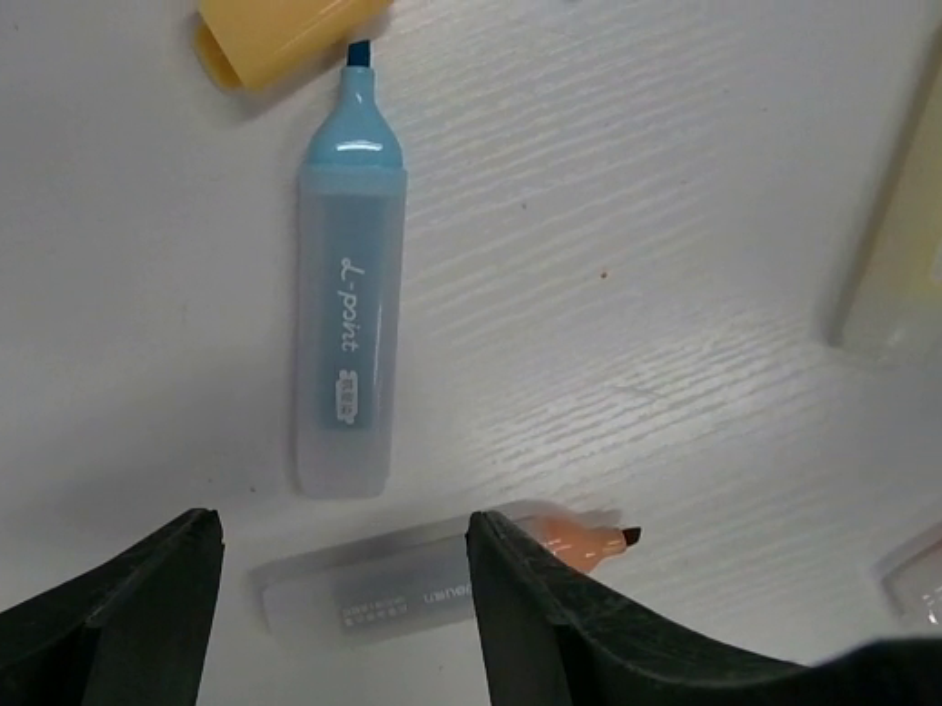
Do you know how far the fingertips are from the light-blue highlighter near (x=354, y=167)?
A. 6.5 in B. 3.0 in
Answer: B
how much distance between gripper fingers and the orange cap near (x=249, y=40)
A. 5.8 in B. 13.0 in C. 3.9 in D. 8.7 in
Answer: C
